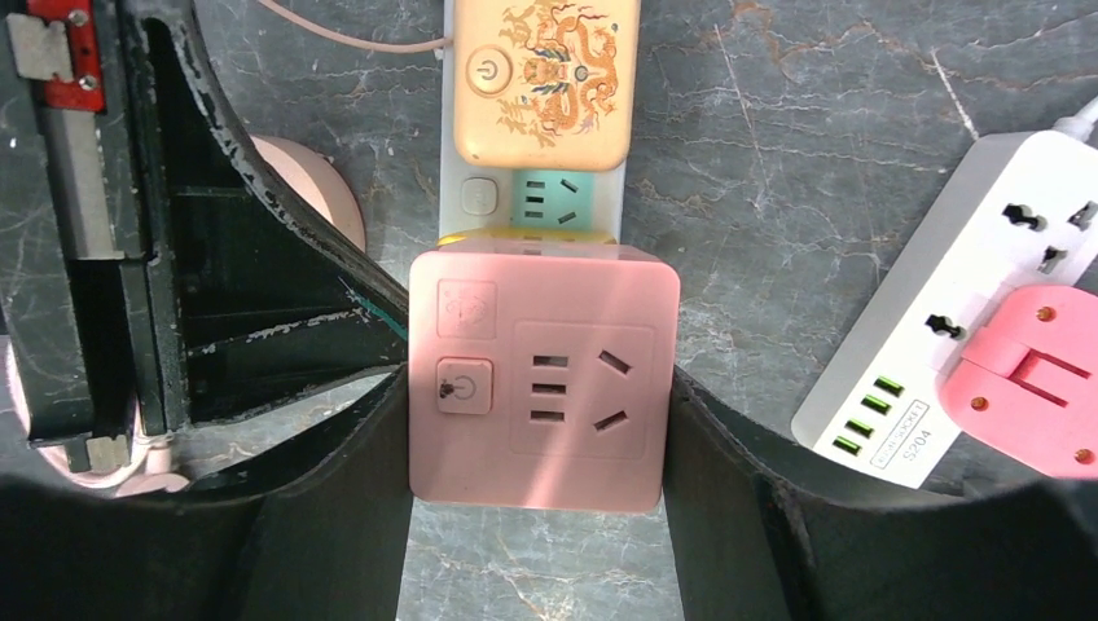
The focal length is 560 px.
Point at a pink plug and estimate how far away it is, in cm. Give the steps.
Position in the image: (1019, 391)
Endpoints: (1019, 290), (1019, 459)
Span in the image = 459 - 290 = 169 px
Actual span ≈ 6.4 cm
Depth = focal length * actual span / span in the image = 560 * 6.4 / 169 = 21.2 cm
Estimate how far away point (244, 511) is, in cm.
5.9
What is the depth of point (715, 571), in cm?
9.7
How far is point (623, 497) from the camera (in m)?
0.128
